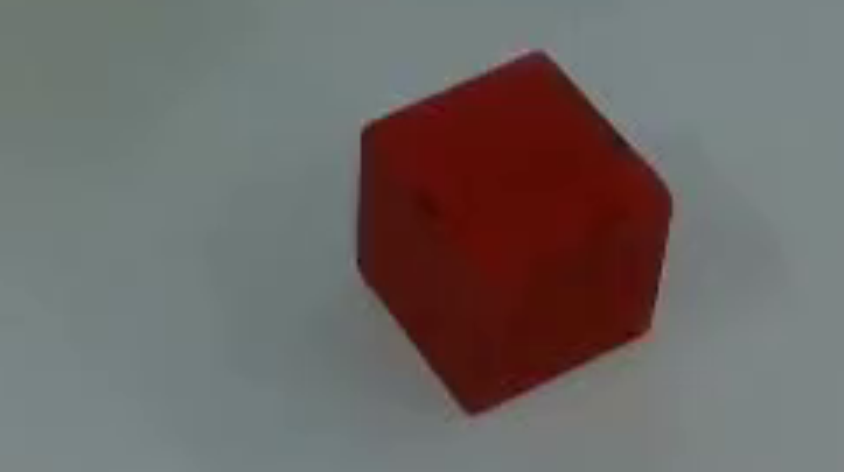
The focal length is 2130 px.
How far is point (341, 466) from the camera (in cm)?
47.2
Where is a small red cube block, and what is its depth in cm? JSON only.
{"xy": [509, 229], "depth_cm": 44.7}
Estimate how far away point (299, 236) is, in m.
0.516
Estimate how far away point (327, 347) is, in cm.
49.3
